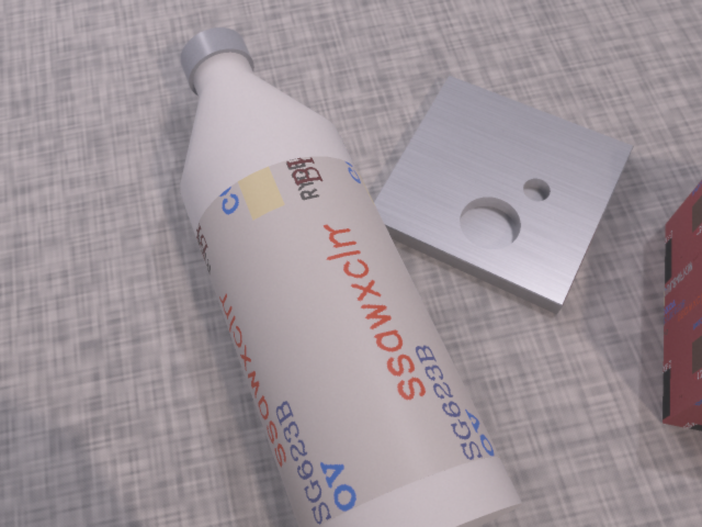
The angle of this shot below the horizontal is 64°.
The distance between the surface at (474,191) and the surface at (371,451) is 14.6 centimeters.
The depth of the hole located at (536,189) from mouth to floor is 0.7 centimeters.
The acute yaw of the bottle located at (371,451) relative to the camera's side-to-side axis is 68°.
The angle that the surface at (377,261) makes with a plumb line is 53°.
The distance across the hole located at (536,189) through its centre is 1.1 centimeters.
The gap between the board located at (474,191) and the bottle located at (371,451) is 1.0 centimeters.
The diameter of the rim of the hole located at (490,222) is 2.5 centimeters.
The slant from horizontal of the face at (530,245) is 0°.
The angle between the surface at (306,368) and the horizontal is 28°.
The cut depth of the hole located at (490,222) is 0.8 centimeters.
